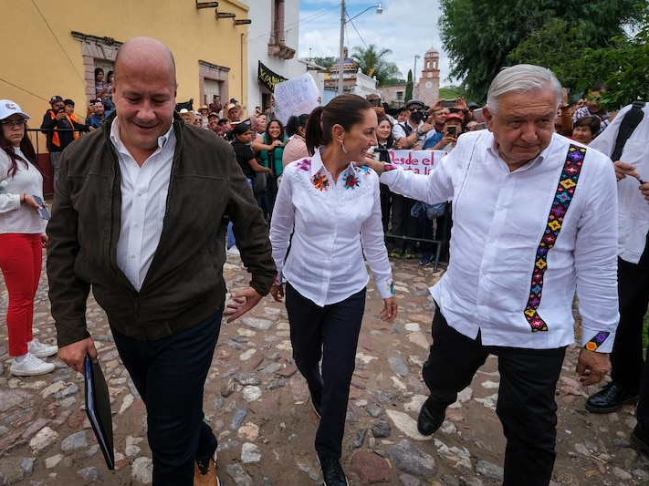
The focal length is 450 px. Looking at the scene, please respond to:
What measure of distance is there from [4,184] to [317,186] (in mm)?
2513

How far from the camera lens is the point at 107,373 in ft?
12.1

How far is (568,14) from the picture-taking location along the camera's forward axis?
747 inches

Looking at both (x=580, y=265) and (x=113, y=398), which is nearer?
(x=580, y=265)

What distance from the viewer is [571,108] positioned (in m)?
6.71

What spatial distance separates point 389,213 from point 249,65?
1319cm

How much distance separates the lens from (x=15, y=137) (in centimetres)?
347

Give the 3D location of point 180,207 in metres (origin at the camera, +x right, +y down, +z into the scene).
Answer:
(-0.58, -0.14, 1.84)

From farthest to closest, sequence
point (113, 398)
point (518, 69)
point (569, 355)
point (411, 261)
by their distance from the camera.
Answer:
point (411, 261), point (569, 355), point (113, 398), point (518, 69)

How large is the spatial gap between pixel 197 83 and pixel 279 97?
8.46 m

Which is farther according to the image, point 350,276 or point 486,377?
point 486,377

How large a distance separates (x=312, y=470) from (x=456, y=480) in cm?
85

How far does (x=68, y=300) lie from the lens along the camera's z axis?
6.32ft

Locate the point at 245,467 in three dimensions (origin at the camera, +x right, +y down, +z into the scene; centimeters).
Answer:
(-48, 135, 274)

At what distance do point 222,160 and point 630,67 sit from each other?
3648 millimetres

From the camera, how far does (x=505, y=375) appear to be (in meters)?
2.22

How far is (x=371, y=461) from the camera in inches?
110

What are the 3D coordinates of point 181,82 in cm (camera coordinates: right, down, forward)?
(-453, -508, 1436)

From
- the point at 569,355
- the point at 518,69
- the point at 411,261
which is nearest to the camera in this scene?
the point at 518,69

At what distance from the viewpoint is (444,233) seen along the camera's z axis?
6607 mm

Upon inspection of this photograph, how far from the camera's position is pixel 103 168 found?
5.98 feet

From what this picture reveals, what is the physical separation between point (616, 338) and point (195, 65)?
49.0 feet

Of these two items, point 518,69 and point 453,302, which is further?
point 453,302
